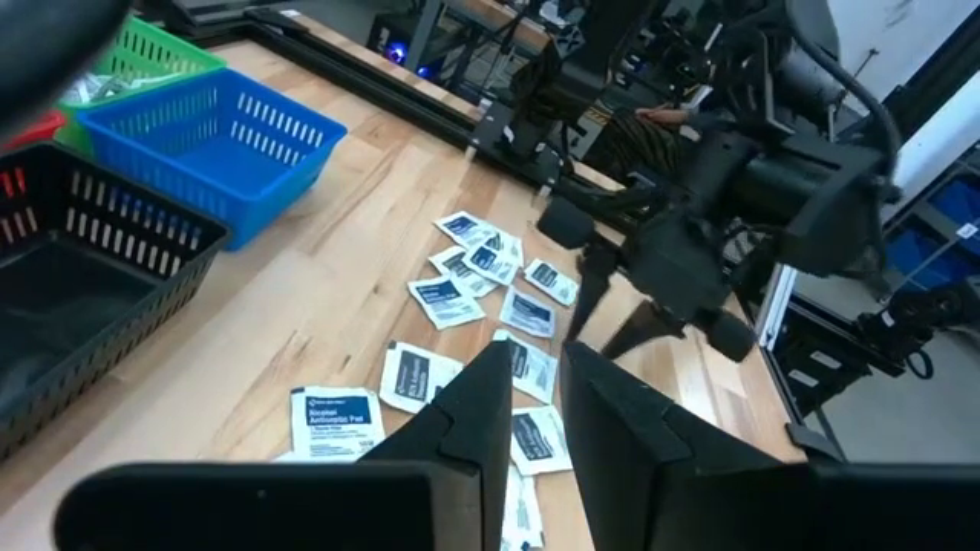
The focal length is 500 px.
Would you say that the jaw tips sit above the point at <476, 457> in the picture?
Yes.

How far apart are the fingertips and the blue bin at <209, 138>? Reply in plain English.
My estimate: 41.3 cm.

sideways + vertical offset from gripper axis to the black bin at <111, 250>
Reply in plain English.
Shift 23.1 cm to the left and 2.5 cm down.

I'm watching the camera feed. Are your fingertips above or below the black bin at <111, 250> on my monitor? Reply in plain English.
In the image, the fingertips are below the black bin at <111, 250>.

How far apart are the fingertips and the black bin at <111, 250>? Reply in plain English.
My estimate: 29.1 cm.

